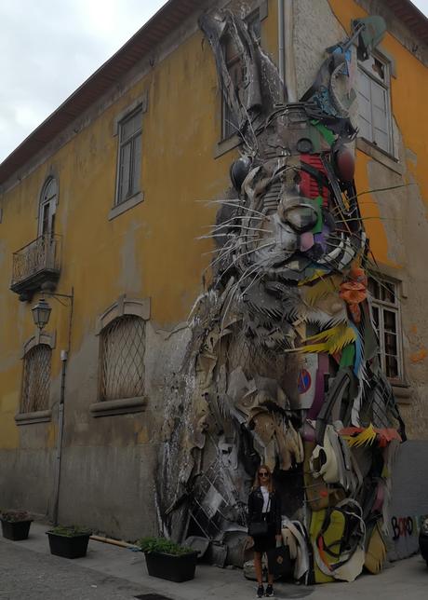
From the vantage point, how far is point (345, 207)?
32.1 feet

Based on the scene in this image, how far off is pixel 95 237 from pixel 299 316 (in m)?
6.69

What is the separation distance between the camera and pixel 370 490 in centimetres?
933

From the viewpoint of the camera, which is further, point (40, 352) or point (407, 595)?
point (40, 352)

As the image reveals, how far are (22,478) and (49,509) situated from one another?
1.81 metres

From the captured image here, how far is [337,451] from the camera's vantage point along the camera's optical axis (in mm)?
8609

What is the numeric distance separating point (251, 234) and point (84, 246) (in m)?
6.06

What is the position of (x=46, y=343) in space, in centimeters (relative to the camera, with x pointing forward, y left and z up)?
(1562, 388, -100)

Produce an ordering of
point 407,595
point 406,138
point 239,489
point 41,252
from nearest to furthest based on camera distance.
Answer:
point 407,595 → point 239,489 → point 406,138 → point 41,252

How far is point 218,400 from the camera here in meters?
9.75

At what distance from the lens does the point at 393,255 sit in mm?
11203

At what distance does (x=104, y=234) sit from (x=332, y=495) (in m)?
7.69

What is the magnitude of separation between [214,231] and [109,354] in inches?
158

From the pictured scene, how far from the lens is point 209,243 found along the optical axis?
432 inches

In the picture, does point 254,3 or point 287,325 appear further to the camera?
point 254,3

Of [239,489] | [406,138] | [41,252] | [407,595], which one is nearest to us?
[407,595]

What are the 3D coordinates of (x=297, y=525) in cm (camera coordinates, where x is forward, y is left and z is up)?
(845, -104, -282)

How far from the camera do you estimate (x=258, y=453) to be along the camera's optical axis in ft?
29.3

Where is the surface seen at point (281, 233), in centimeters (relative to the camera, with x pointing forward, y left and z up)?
(934, -93, 92)

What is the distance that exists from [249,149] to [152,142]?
338 cm

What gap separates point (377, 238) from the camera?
10.8 meters

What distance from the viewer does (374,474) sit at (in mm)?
9359
